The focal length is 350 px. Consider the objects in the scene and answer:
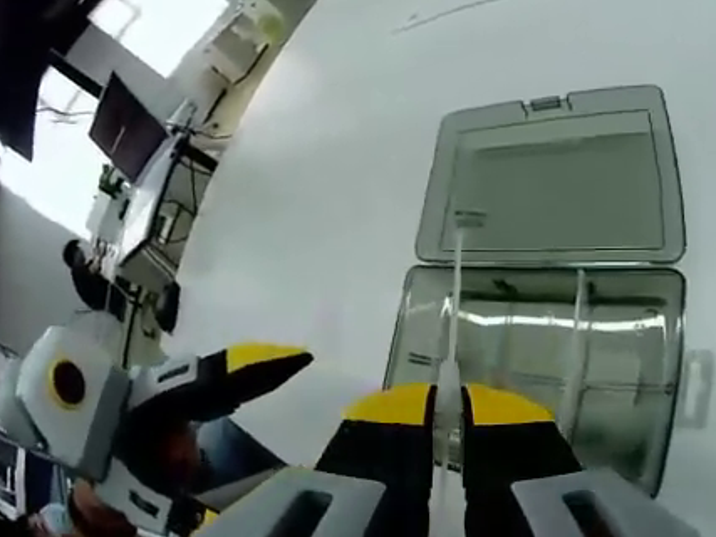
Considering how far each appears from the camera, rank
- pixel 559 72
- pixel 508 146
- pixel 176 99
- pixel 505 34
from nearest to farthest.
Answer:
1. pixel 508 146
2. pixel 559 72
3. pixel 505 34
4. pixel 176 99

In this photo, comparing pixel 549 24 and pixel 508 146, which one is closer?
pixel 508 146

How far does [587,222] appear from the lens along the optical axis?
0.549 ft

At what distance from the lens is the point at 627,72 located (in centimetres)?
19.2

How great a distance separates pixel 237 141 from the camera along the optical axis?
2.383ft

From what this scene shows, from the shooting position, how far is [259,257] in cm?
46.0

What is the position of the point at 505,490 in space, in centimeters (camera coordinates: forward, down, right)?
(5.8, 4.7, 2.7)

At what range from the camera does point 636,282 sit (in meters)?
0.137

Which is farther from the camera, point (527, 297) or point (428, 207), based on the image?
point (428, 207)

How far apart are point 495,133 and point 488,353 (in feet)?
0.508

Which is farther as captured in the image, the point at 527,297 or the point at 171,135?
the point at 171,135

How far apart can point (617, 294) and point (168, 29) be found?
17.623 feet

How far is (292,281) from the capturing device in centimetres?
39.0

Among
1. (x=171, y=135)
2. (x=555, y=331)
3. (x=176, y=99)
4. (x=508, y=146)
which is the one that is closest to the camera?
(x=555, y=331)

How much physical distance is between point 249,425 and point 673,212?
433mm

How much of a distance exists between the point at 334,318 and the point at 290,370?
140 mm

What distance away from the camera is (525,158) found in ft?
0.677

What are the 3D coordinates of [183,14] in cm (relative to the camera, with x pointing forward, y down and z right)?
(352.5, -327.5, -266.2)

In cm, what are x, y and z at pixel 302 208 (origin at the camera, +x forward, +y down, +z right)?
(42.7, -7.1, -6.9)

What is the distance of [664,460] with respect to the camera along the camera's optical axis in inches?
3.74

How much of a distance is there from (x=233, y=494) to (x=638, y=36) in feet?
1.821

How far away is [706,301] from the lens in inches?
5.00

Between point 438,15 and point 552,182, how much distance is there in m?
0.369
